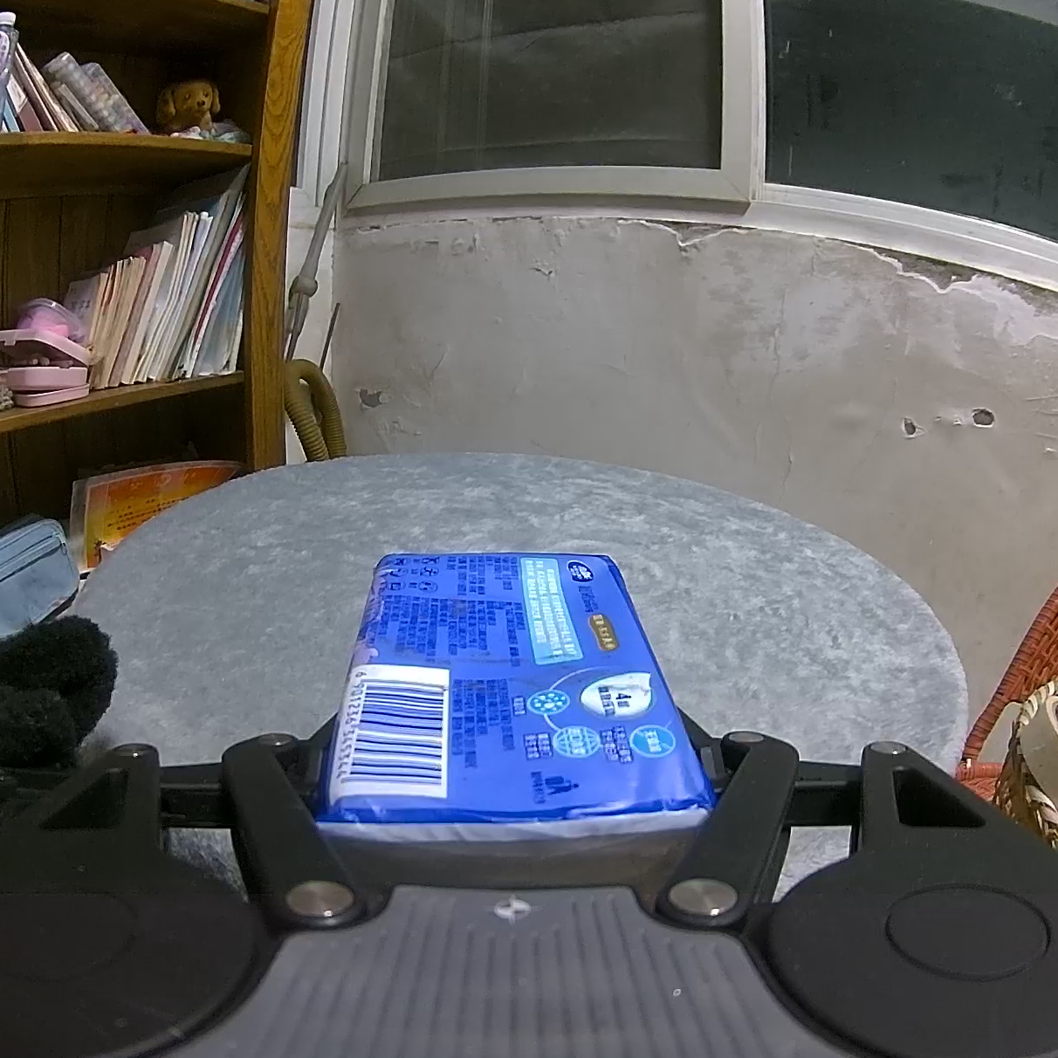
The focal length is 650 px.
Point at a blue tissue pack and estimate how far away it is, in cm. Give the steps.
Location: (507, 704)
Edge pixels: (343, 698), (669, 695)
Span in the image = sqrt((669 - 343)^2 + (698 - 695)^2) = 326 px
True span: about 5.7 cm
Distance = focal length * true span / span in the image = 650 * 5.7 / 326 = 11.4 cm
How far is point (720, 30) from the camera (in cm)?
76.1
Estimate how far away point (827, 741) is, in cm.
26.2
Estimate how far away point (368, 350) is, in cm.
126.7
